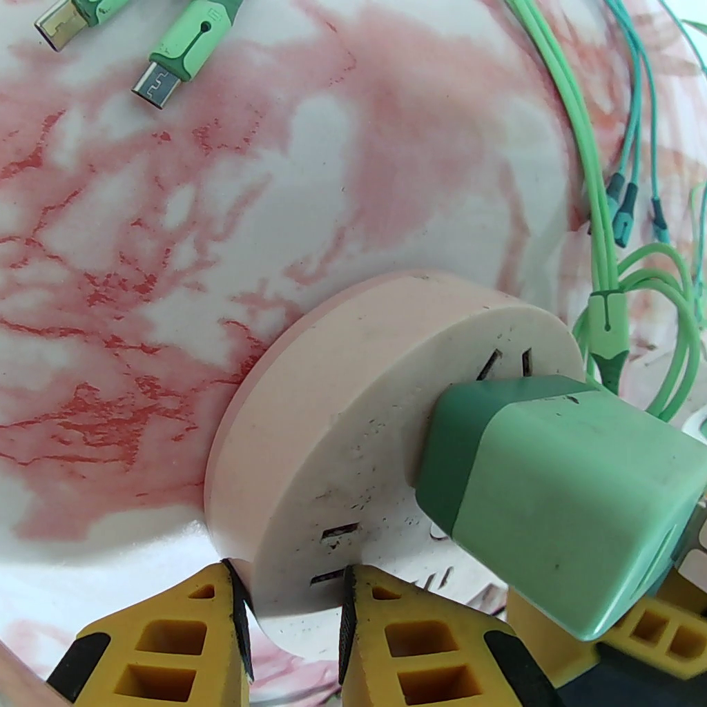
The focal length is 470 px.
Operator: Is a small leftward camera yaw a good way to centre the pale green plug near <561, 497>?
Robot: no
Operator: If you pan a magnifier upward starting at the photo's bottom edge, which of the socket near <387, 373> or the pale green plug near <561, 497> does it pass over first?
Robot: the pale green plug
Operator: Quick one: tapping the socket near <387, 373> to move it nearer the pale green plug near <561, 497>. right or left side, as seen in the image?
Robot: left
